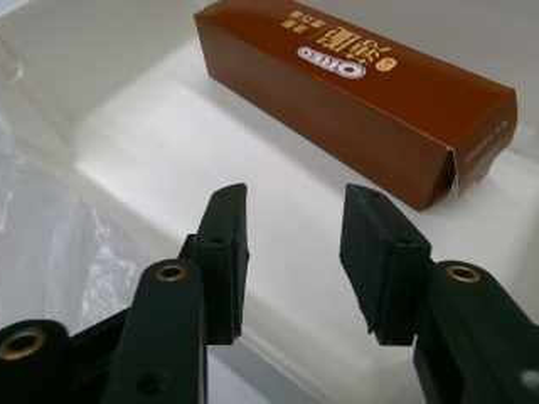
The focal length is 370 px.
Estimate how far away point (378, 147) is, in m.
0.186
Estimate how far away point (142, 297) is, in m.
0.064
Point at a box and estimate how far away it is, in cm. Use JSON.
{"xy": [362, 108], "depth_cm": 17.8}
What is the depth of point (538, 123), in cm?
21.3
